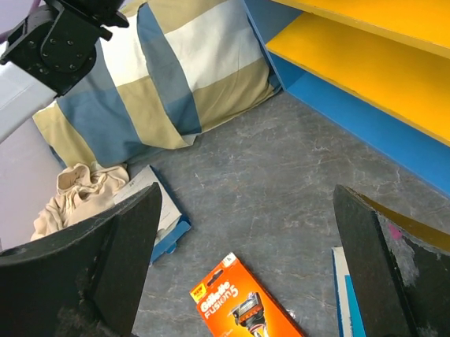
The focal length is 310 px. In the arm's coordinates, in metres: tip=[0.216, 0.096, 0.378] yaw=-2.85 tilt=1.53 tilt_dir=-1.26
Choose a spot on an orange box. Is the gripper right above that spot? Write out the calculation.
Orange box: pixel (235, 307)
Where the gripper would land: (359, 315)
Offset right in the picture ≈ -0.178 m
Offset up in the picture ≈ 0.021 m
Picture right, in the arm's axes = (cos(yaw), sin(yaw)) = (cos(-2.85), sin(-2.85)) = (-0.958, -0.287)
Picture up, in the arm's axes = (-sin(yaw), cos(yaw)) = (0.287, -0.958)
Move = offset right × picture right + offset up × picture up = -0.178 × (-0.958, -0.287) + 0.021 × (0.287, -0.958) = (0.177, 0.031) m
Goal = tip + move = (0.216, 0.096) + (0.177, 0.031) = (0.393, 0.127) m
Distance to move = √(0.177² + 0.031²) = 0.180 m
Lined up (within 0.02 m)? 0.180 ≥ 0.02, so no
